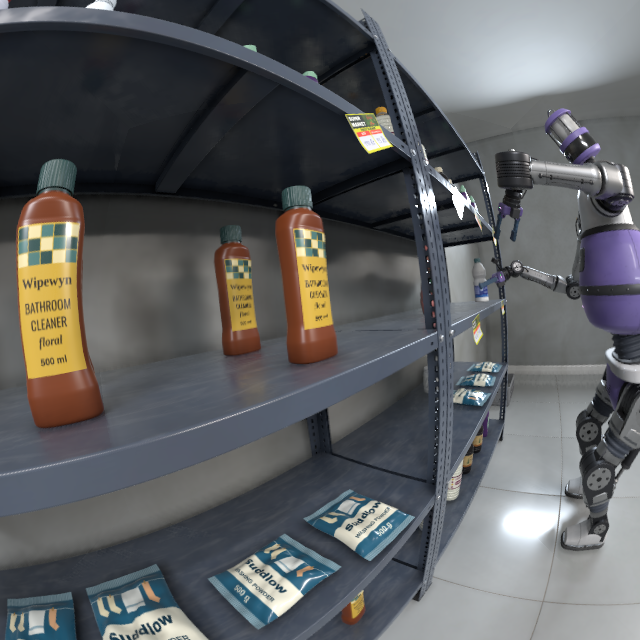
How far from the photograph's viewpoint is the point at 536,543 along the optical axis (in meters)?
0.61

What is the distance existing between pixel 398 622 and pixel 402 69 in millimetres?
1674

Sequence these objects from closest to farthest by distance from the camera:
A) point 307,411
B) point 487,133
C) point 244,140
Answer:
point 307,411
point 244,140
point 487,133

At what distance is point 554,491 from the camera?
32.68 inches

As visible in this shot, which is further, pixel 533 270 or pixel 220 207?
pixel 533 270

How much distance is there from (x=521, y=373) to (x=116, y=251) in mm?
3396

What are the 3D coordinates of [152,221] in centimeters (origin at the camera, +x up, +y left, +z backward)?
(21.3, 36.2, -51.1)

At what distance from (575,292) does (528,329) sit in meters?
1.85

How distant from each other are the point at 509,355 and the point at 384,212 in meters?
2.61

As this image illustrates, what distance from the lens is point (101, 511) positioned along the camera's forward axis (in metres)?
0.37

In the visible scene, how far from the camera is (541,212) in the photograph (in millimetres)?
2154

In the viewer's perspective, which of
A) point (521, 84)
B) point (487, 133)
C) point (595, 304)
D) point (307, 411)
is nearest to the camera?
point (307, 411)

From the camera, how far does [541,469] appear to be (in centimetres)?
102.4

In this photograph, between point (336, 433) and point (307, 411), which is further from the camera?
point (336, 433)

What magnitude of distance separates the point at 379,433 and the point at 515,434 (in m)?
1.27

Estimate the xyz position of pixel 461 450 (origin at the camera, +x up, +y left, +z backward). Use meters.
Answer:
(-0.377, -0.408, -0.686)

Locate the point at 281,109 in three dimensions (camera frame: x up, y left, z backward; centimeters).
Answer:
(31.7, 5.8, -34.2)

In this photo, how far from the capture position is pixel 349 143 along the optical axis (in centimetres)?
46.6

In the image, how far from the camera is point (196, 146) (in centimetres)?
36.9

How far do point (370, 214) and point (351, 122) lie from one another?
2.093 feet

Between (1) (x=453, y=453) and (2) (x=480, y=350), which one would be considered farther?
(2) (x=480, y=350)

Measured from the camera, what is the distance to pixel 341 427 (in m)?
0.93

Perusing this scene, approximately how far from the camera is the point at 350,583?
0.32 meters
